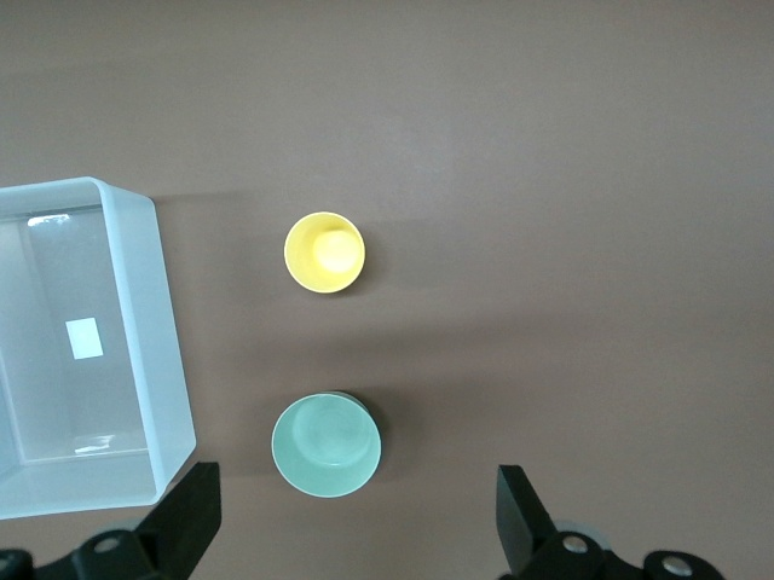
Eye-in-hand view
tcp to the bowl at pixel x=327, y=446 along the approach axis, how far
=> 14.9 in.
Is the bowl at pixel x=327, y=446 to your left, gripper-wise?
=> Yes.
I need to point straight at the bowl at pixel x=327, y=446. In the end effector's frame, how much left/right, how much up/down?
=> 2.6 in to the left; 5.9 in down.
